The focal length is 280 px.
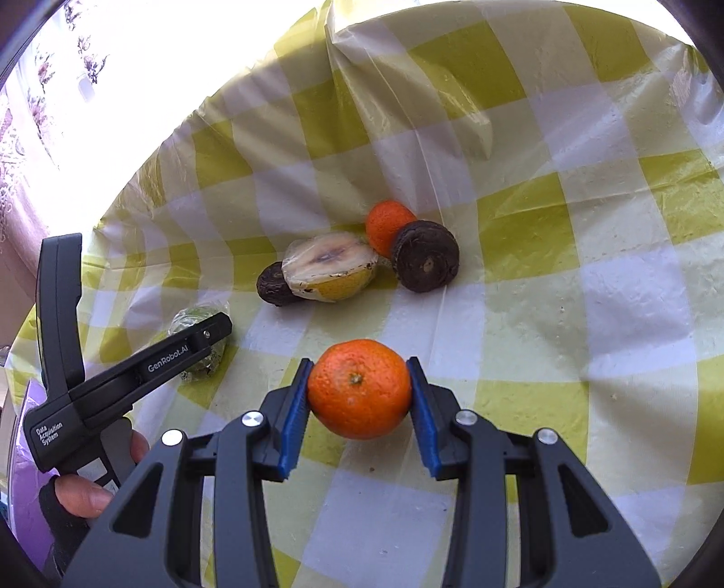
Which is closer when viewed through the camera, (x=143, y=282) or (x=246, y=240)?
(x=246, y=240)

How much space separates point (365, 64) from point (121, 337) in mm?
390

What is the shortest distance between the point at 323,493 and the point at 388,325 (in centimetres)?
10.0

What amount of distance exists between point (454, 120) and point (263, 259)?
0.192 meters

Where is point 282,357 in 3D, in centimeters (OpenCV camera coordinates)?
(-5.2, 3.9, 17.8)

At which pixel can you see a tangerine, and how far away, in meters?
(360, 389), 0.092 meters

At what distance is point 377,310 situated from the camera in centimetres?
17.2

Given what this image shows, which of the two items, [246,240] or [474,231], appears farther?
[246,240]

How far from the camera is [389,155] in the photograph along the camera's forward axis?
163 millimetres

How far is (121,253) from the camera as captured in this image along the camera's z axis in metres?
0.305

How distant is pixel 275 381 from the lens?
0.544ft

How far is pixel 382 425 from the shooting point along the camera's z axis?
0.092 metres

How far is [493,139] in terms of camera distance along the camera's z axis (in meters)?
0.137

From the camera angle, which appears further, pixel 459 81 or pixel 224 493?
pixel 459 81

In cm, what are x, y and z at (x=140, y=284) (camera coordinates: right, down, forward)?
(-29.2, -1.8, 28.6)

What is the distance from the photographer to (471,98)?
12.8cm

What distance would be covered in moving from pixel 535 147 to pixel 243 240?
0.792 feet

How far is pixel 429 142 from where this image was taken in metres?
0.153
